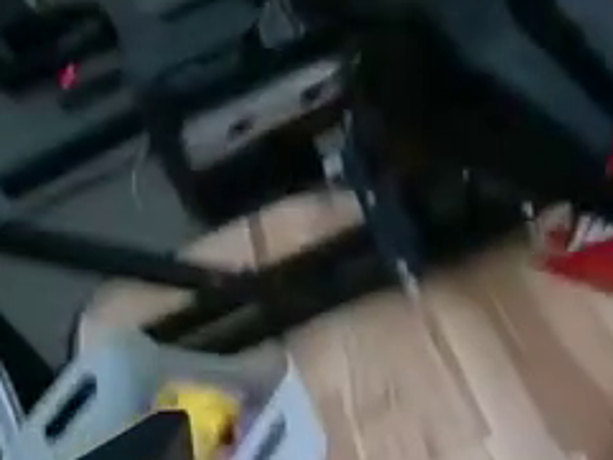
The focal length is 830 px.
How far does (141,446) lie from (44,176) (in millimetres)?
1004

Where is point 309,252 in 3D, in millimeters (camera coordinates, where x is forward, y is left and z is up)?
(713, -3, -21)

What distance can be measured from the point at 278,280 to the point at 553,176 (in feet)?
1.586

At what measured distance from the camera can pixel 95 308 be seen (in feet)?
2.669

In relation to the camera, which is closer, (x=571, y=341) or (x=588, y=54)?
(x=588, y=54)

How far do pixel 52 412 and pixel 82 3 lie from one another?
82.1 centimetres

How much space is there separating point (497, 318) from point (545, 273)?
0.170 ft

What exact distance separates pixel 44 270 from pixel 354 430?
0.825 feet

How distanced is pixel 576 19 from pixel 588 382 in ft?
1.202

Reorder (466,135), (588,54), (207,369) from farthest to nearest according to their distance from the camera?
(207,369) > (466,135) > (588,54)

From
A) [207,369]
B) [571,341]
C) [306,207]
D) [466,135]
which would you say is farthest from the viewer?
[306,207]

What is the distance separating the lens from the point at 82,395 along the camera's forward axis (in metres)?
0.623

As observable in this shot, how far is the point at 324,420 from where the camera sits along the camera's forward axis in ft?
1.907

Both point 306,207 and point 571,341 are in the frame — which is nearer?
point 571,341

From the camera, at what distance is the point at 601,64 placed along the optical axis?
7.51 inches

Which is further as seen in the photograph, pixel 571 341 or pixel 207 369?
pixel 207 369

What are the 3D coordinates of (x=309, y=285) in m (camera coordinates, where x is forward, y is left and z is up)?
(0.673, -0.003, -0.047)

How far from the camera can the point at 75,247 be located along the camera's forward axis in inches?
24.08

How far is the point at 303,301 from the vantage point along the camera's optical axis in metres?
0.663

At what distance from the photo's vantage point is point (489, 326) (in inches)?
22.95

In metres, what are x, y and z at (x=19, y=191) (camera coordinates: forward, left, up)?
(1.052, 0.354, 0.045)

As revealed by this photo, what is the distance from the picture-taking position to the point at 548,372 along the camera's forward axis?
1.741 ft

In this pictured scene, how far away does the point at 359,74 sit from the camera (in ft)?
0.684
